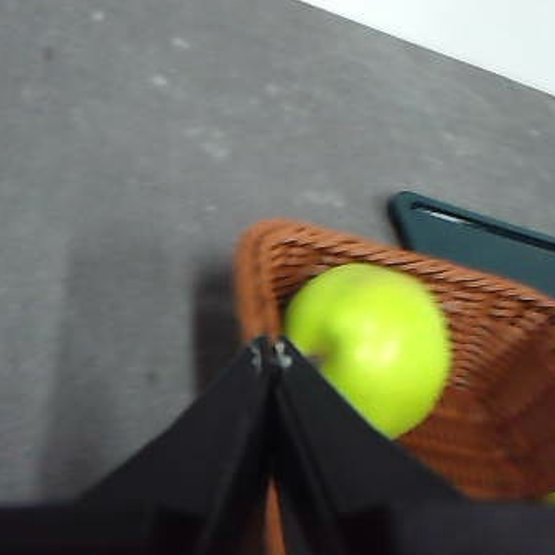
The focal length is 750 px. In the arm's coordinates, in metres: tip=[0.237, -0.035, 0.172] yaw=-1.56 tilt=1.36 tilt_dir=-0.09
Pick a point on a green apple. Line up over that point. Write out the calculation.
Green apple: pixel (373, 345)
Spot straight below the gripper: below the picture
Offset right in the picture ≈ 0.077 m
Offset up in the picture ≈ 0.119 m
Picture right, in the arm's axes = (cos(yaw), sin(yaw)) = (cos(-1.56), sin(-1.56)) = (0.011, -1.000)
Picture up, in the arm's axes = (-sin(yaw), cos(yaw)) = (1.000, 0.011)
Move = offset right × picture right + offset up × picture up = 0.077 × (0.011, -1.000) + 0.119 × (1.000, 0.011) = (0.120, -0.076) m
Target = tip + move = (0.237, -0.035) + (0.120, -0.076) = (0.357, -0.111) m
Distance to move = √(0.120² + (-0.076)²) = 0.142 m
Lined up to begin with (within 0.02 m)? 0.142 ≥ 0.02, so no
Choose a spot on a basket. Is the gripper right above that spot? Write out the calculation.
Basket: pixel (506, 376)
Spot straight below the gripper: below the picture
Offset right in the picture ≈ 0.191 m
Offset up in the picture ≈ 0.190 m
Picture right, in the arm's axes = (cos(yaw), sin(yaw)) = (cos(-1.56), sin(-1.56)) = (0.011, -1.000)
Picture up, in the arm's axes = (-sin(yaw), cos(yaw)) = (1.000, 0.011)
Move = offset right × picture right + offset up × picture up = 0.191 × (0.011, -1.000) + 0.190 × (1.000, 0.011) = (0.192, -0.189) m
Target = tip + move = (0.237, -0.035) + (0.192, -0.189) = (0.429, -0.224) m
Distance to move = √(0.192² + (-0.189)²) = 0.269 m
Lined up (within 0.02 m)? 0.269 ≥ 0.02, so no
